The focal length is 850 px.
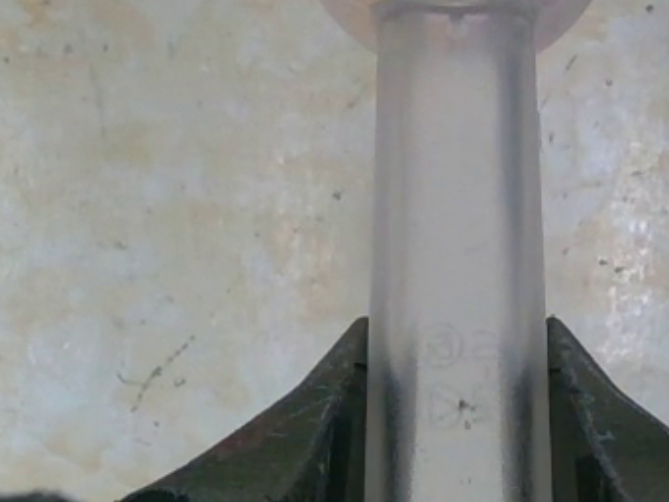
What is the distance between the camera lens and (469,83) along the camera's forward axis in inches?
4.80

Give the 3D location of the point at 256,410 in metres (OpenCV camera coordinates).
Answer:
(-0.024, 0.051, 0.285)

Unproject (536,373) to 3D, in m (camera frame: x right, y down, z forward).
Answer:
(0.027, 0.016, 0.111)

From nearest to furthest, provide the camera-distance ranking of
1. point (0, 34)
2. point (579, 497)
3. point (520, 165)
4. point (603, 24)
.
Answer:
point (579, 497) < point (520, 165) < point (603, 24) < point (0, 34)

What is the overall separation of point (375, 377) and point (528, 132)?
0.136ft

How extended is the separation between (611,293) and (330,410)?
0.19 m

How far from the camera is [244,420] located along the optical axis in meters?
0.28

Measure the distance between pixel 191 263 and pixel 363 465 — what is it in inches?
7.29

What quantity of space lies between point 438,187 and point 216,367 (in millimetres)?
179

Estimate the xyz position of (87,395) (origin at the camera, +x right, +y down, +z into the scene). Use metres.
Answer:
(-0.076, 0.045, 0.290)

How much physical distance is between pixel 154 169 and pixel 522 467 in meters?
0.19

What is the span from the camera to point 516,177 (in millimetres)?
117

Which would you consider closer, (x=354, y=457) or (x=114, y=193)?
(x=354, y=457)

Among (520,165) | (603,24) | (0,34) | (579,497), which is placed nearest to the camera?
(579,497)

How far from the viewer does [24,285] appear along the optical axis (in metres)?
0.28

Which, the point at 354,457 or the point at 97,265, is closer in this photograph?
the point at 354,457

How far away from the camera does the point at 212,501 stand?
75 millimetres

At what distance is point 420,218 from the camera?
117 mm

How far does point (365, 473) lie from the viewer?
10.2 centimetres

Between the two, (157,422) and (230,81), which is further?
(157,422)

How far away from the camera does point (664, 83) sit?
0.25 meters

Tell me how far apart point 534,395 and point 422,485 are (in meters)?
0.02

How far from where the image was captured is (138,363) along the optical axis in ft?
0.94
